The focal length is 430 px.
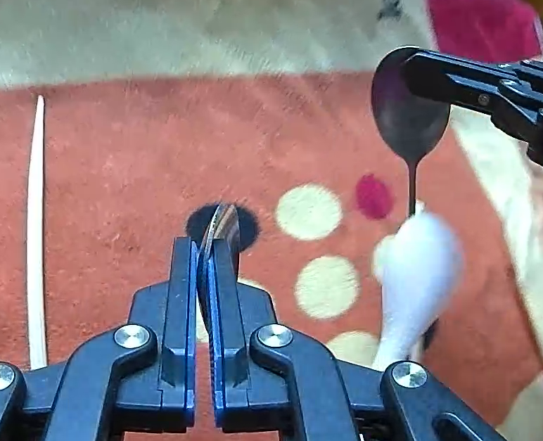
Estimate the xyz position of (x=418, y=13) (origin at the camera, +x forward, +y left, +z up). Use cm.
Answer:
(31.9, -12.9, 16.5)

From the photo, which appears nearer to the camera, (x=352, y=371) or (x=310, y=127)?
(x=352, y=371)

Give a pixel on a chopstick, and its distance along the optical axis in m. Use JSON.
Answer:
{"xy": [36, 224], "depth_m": 0.169}

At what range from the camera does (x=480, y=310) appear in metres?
0.261

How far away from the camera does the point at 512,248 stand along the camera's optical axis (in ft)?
0.976

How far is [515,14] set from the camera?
0.403 meters

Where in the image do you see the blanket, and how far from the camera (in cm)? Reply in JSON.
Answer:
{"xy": [174, 27], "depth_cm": 22.4}

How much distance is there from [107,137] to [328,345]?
150 mm

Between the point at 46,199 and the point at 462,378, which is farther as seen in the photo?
the point at 462,378

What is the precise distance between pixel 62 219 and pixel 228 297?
11.6 cm

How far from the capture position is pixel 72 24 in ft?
0.637

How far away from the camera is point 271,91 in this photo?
0.252m

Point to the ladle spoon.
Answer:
(417,273)

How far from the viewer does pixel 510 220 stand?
311 mm

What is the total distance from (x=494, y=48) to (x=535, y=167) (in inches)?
5.00

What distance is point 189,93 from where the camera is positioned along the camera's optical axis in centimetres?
22.7

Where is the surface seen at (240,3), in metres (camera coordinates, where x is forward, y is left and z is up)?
(0.242, 0.016, 0.132)

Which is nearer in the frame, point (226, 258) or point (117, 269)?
point (226, 258)

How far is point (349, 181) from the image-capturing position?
0.256m

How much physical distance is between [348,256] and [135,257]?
0.371ft
